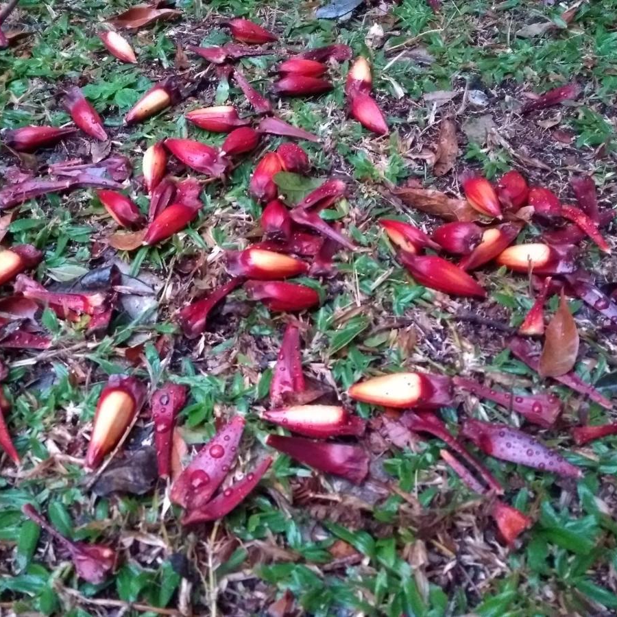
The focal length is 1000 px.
the curled dry leaf near (559,343) - width: 0.7 inches.
the curled dry leaf near (559,343) depth estimate: 21.4 inches.
